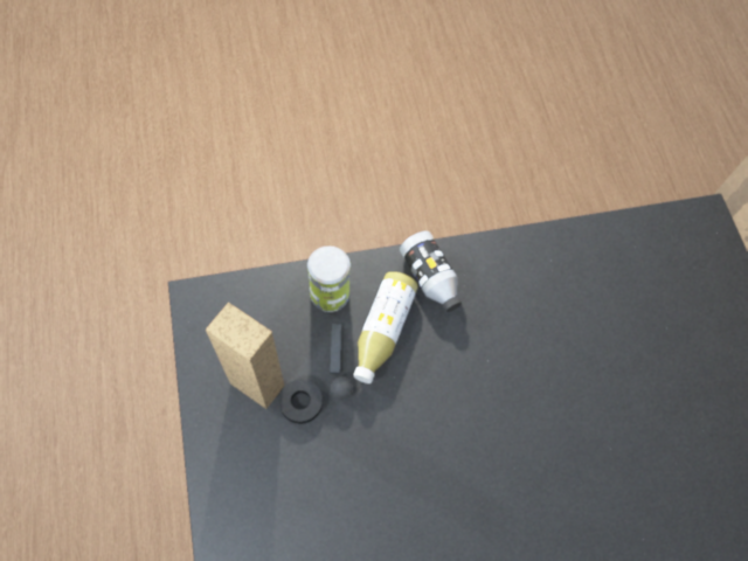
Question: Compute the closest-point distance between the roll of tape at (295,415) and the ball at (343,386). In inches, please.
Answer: 0.6

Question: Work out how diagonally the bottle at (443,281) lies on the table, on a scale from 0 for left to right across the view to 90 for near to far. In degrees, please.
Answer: 63

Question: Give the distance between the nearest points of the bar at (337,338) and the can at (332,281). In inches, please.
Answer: 0.9

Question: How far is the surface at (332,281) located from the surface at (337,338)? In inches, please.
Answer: 4.9

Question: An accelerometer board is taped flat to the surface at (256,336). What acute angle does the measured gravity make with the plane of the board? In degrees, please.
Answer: 90

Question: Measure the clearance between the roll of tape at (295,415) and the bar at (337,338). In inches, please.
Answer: 1.3

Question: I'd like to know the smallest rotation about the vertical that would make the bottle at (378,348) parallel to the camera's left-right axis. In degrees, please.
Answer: 69

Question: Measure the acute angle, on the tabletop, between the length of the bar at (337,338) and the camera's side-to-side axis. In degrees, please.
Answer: 89

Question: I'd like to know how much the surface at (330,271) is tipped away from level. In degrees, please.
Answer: 0

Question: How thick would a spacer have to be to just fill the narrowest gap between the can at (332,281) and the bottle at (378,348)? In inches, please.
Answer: 1.8

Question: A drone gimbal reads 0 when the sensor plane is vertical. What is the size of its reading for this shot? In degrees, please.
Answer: 65

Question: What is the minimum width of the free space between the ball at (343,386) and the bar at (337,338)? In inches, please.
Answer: 0.5

